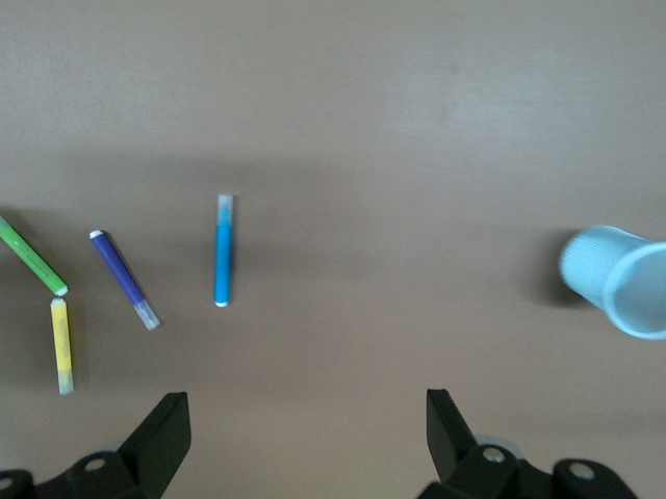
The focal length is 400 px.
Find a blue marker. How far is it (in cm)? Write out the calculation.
Position in the image: (100, 239)
Edge pixels: (94, 230), (155, 327)
Size in the image = √((155 - 94)² + (327 - 230)²) = 115 px
True size ≈ 13.3 cm
Depth = focal length · true size / size in the image = 400 · 13.3 / 115 = 46.3 cm
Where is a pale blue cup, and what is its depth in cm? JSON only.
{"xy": [614, 267], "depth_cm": 35.5}
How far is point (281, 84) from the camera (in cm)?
41.3
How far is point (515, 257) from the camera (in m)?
0.45
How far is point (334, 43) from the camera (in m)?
0.40
